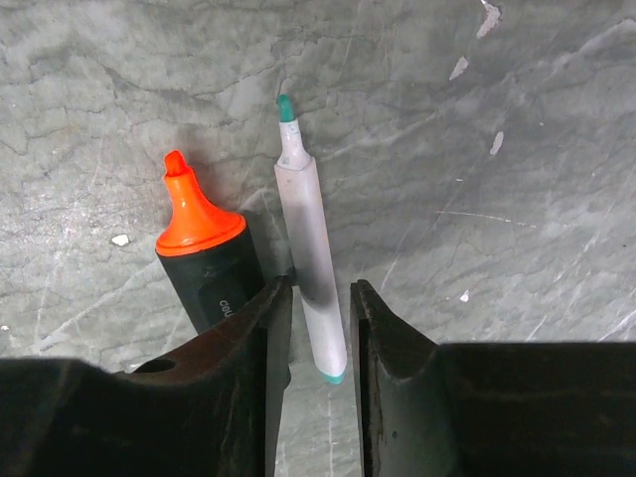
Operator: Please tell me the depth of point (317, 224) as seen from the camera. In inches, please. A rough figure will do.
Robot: Estimated at 6 in.
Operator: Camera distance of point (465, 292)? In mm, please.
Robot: Roughly 181 mm from the viewpoint.
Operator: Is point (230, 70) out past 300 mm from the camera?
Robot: no
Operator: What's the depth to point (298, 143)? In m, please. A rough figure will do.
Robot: Its depth is about 0.13 m.
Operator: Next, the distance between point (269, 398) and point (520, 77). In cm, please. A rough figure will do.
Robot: Close to 13 cm.
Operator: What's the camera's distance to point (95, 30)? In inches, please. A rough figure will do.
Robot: Estimated at 4 in.
